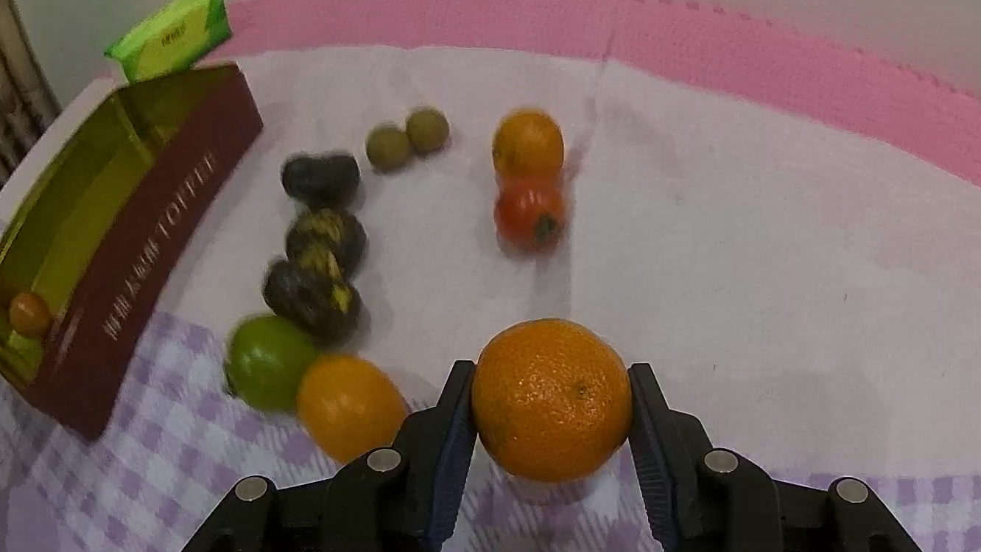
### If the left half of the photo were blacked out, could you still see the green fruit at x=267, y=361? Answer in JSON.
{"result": "no"}

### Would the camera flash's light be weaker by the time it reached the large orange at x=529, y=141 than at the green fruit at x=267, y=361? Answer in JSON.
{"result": "yes"}

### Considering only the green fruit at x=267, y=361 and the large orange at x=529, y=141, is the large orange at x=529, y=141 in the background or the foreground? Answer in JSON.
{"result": "the background"}

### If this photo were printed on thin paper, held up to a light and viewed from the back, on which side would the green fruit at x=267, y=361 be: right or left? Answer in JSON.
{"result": "right"}

